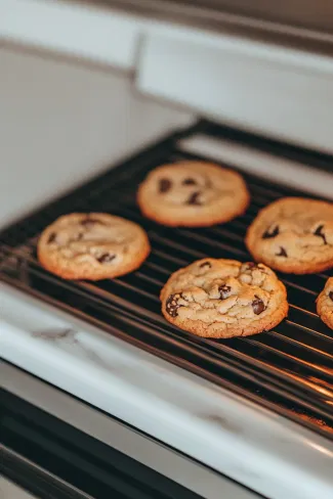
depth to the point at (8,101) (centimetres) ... 67.5
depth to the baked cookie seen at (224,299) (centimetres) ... 61.7
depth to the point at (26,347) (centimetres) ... 58.1
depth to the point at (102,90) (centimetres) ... 75.5
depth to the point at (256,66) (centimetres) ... 66.4
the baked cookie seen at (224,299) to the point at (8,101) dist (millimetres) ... 206
